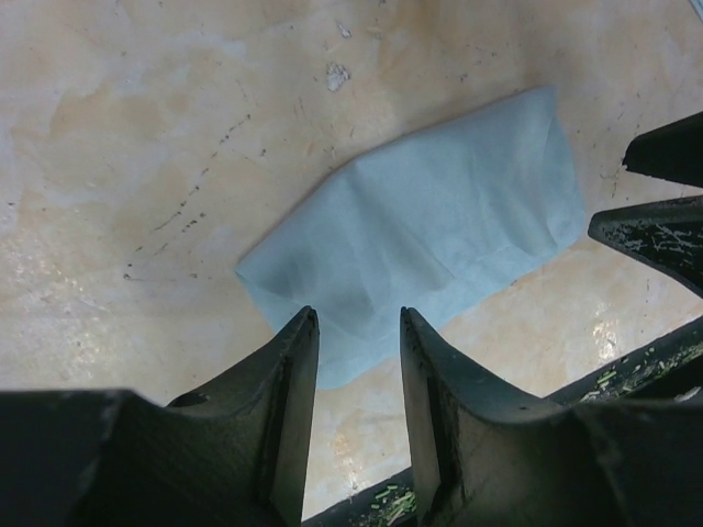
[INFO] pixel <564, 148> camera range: 17.4 centimeters
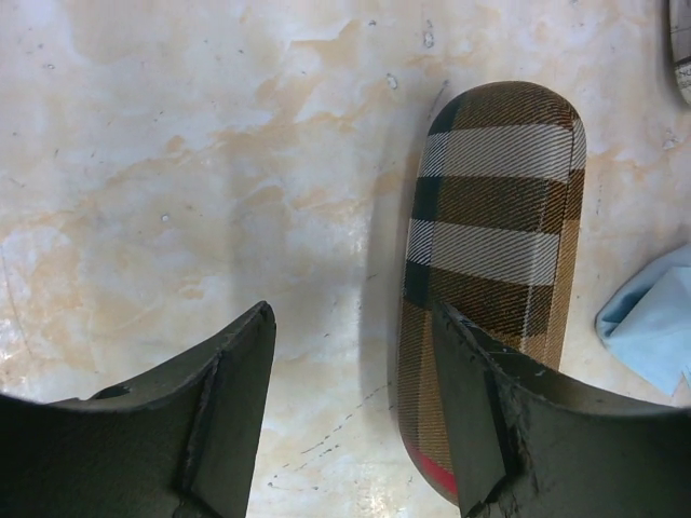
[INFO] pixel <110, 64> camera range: 13.7 centimeters
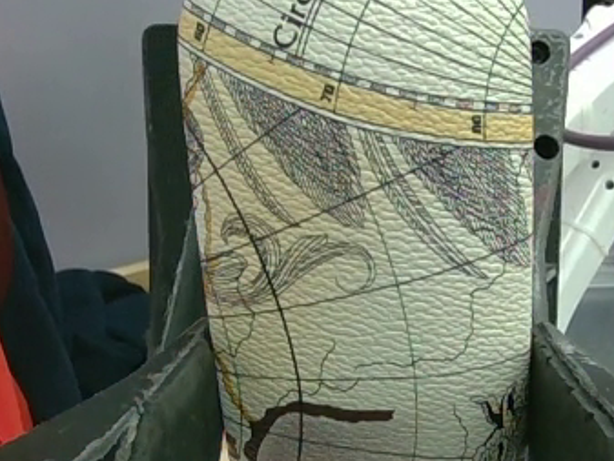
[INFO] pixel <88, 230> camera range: 83.7 centimeters
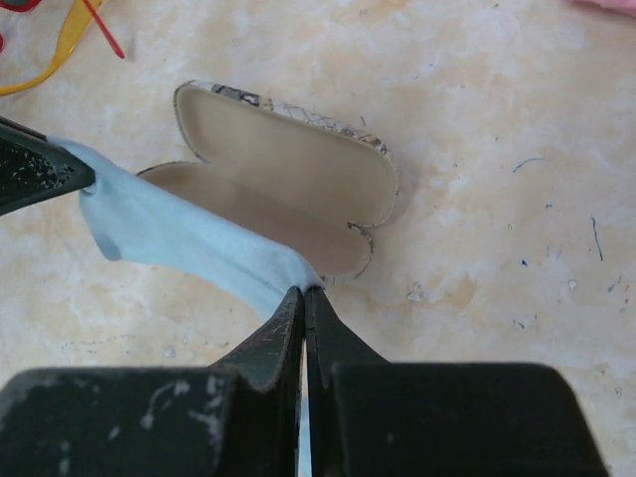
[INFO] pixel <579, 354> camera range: 20.2 centimeters
